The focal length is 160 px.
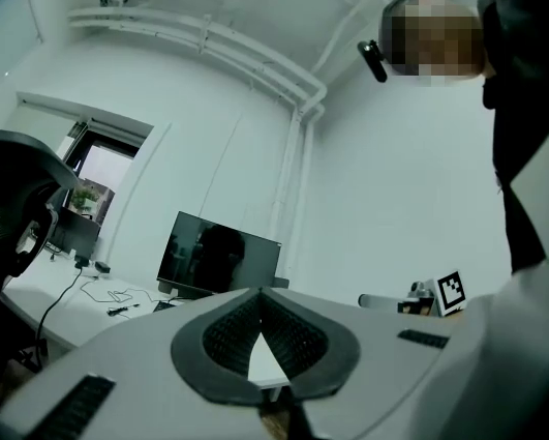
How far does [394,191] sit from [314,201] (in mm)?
728

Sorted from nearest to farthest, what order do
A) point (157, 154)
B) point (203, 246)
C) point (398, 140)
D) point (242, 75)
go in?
point (203, 246), point (157, 154), point (398, 140), point (242, 75)

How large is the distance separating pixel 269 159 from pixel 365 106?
120.6 cm

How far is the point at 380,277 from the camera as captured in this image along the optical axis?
834 mm

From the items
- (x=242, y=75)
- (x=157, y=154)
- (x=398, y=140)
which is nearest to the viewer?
(x=157, y=154)

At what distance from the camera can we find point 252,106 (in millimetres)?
1348

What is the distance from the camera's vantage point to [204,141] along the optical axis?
1.049 meters

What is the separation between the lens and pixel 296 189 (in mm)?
1411

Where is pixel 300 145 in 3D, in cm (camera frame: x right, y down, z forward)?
(28.5, -79.6, 157.1)

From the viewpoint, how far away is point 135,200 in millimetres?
759

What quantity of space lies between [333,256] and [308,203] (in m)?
0.540

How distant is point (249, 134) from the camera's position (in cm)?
127.4

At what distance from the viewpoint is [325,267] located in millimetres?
1218

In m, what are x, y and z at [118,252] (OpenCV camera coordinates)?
(-0.918, 0.198, 0.662)

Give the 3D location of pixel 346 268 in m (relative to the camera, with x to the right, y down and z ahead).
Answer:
(0.522, 0.349, 1.056)

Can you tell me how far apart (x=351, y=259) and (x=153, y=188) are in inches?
56.30

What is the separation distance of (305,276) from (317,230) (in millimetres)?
435

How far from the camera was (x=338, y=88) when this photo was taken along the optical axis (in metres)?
1.789

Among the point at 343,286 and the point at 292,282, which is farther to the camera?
the point at 292,282

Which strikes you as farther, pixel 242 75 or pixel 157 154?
pixel 242 75

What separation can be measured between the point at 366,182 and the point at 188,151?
4.496 ft

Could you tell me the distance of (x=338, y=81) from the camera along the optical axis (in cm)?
170.4

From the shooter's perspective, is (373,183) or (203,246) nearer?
(203,246)
